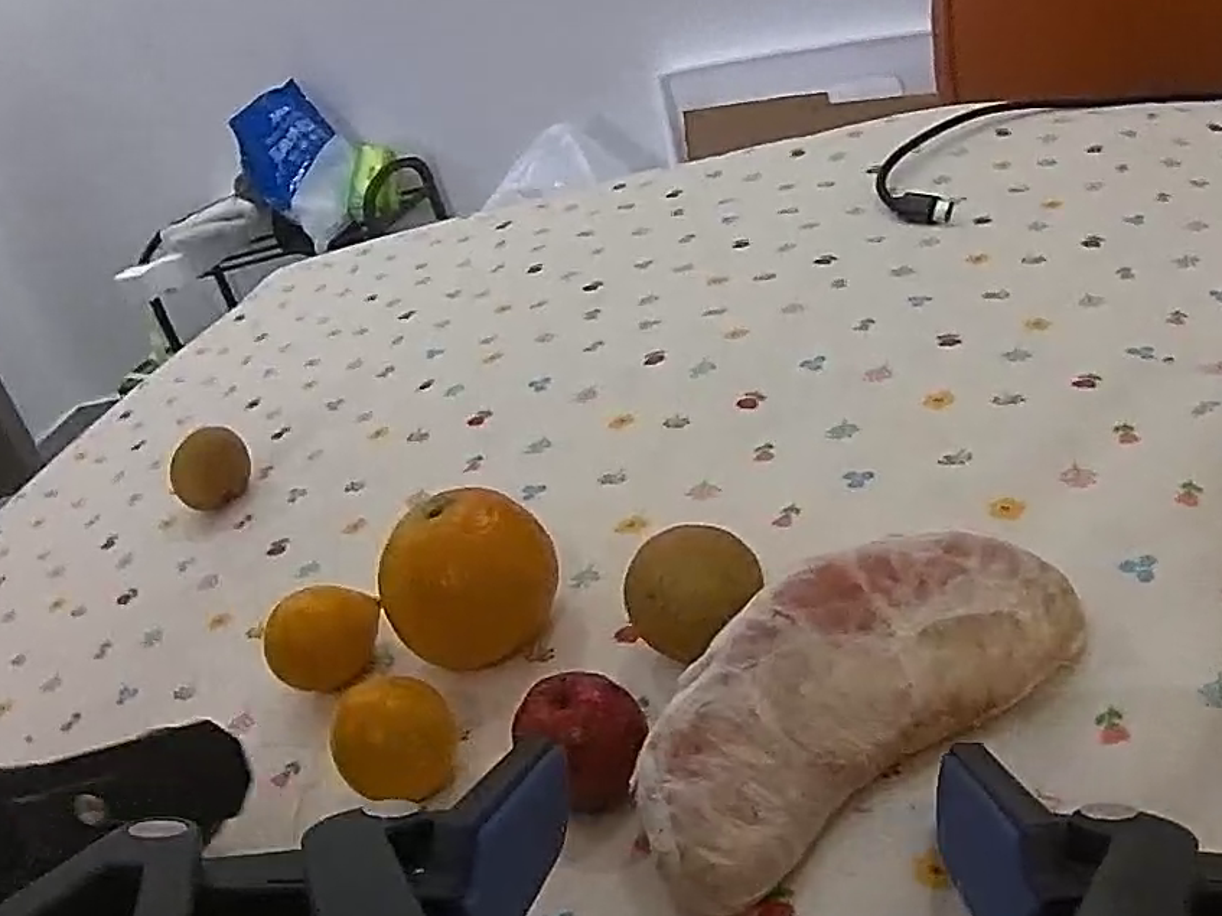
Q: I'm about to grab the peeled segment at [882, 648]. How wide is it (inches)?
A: ~1.5in
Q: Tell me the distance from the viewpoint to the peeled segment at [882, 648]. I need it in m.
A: ~0.182m
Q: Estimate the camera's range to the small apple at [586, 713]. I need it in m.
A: ~0.182m
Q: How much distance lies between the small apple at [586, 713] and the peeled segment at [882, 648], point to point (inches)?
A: ~2.0in
